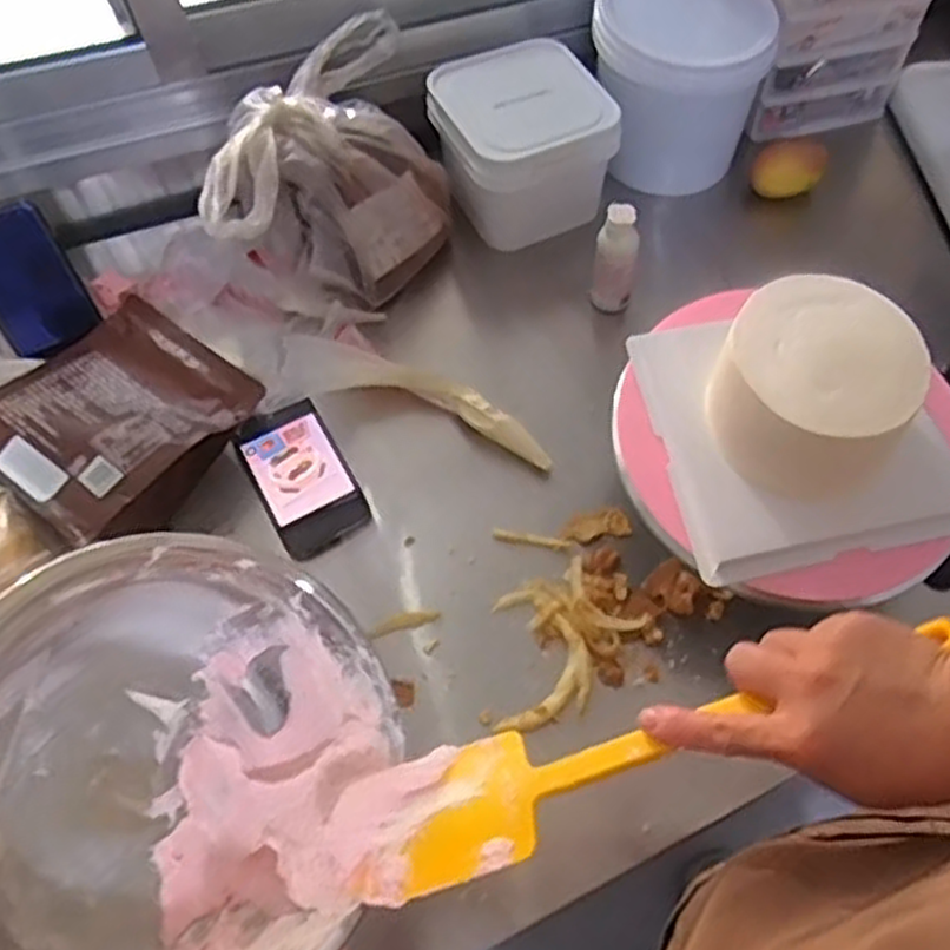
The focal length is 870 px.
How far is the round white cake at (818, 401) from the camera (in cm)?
65.2
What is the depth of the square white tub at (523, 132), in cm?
95.7
